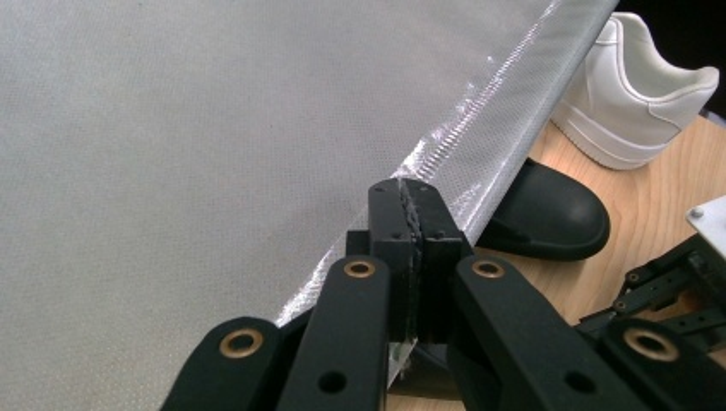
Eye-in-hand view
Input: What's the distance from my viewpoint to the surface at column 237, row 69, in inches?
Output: 7.2 in.
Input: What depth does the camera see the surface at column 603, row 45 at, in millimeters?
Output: Its depth is about 327 mm.
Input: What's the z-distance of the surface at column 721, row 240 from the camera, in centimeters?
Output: Close to 19.4 cm.
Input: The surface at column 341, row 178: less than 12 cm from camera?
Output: no
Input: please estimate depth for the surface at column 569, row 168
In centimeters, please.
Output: It's 38.3 cm away.
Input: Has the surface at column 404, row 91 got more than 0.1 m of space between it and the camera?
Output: yes
